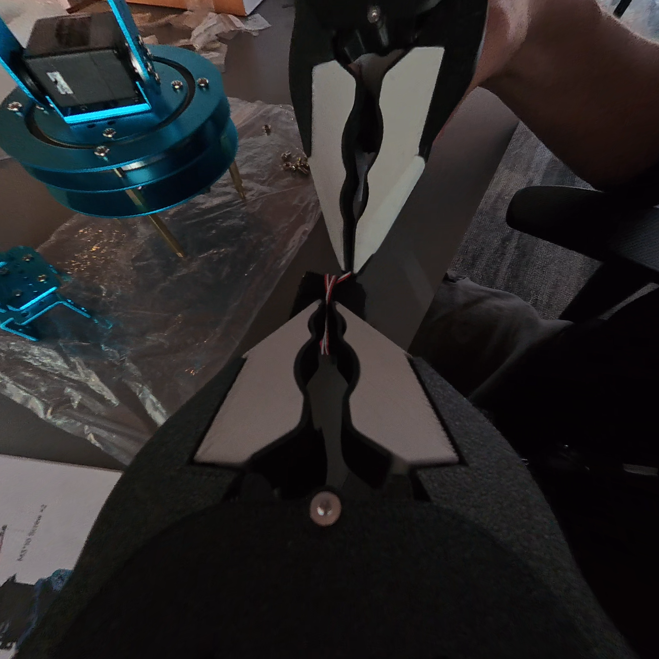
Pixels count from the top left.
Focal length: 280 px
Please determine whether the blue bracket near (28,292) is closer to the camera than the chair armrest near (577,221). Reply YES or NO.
YES
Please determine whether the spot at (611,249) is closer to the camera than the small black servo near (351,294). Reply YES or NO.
NO
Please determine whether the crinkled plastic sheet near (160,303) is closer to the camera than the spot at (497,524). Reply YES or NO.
NO
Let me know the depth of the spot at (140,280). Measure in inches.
7.6 in
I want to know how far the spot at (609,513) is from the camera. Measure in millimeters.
165 mm
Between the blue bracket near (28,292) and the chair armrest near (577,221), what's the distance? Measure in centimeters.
49.3 cm
